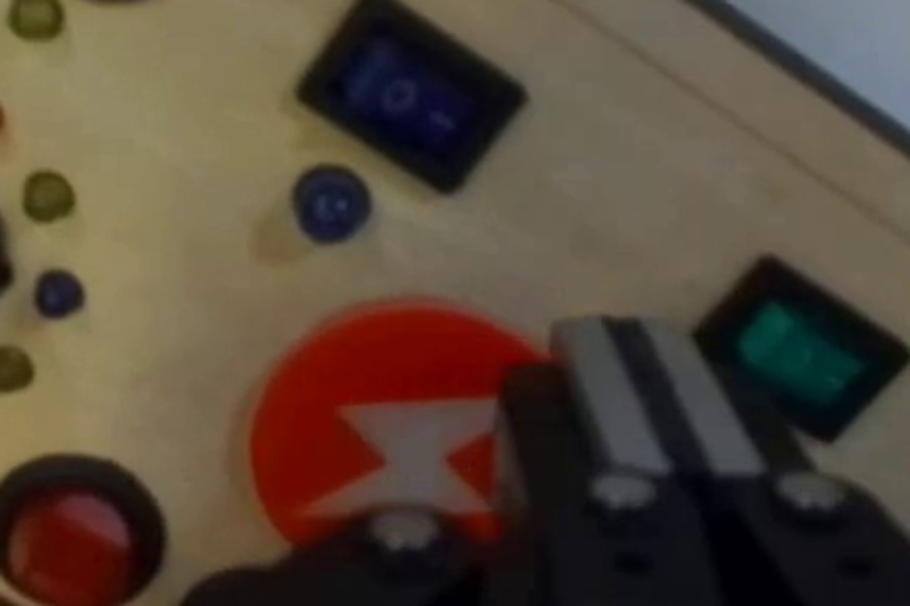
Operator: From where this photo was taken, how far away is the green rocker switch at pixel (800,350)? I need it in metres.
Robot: Around 0.170 m.
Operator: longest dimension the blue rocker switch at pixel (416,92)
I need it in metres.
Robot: Around 0.021 m.
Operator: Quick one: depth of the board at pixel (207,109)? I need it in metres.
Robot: Around 0.166 m.
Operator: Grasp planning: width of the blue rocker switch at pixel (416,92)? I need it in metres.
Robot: Around 0.015 m.
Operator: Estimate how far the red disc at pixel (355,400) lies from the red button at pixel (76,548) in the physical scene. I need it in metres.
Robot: Around 0.038 m.
